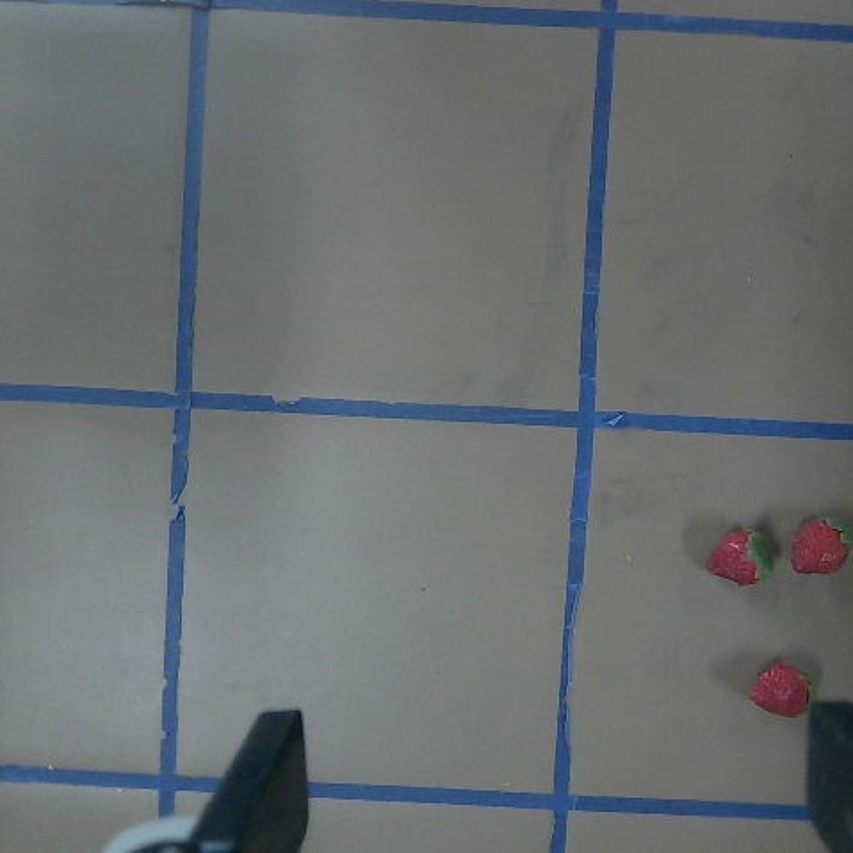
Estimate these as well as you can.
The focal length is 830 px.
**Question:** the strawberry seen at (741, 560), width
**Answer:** 31 millimeters

